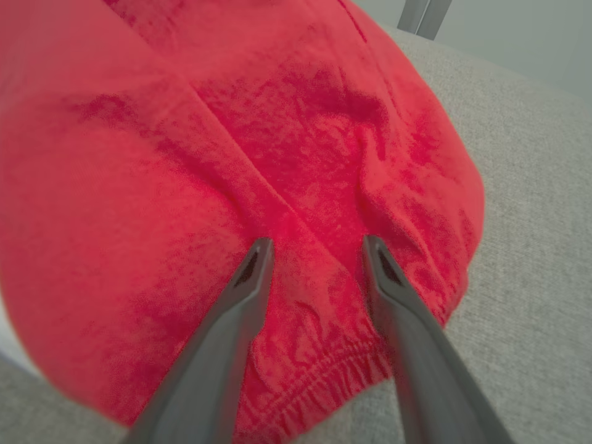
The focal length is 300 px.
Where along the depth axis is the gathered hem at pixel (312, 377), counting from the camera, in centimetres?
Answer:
From the lens, the gathered hem at pixel (312, 377) is about 9.2 centimetres away.
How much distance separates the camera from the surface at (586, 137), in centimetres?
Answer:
In this image, the depth of the surface at (586, 137) is roughly 21.1 centimetres.
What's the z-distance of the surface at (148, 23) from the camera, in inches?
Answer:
From where the picture was taken, the surface at (148, 23) is about 4.7 inches away.
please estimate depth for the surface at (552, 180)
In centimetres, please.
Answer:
The camera is separated from the surface at (552, 180) by 16.9 centimetres.
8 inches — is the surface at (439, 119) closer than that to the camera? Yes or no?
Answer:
yes
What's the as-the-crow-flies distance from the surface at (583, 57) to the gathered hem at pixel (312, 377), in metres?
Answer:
A straight line from the surface at (583, 57) to the gathered hem at pixel (312, 377) would be 0.680 metres long.
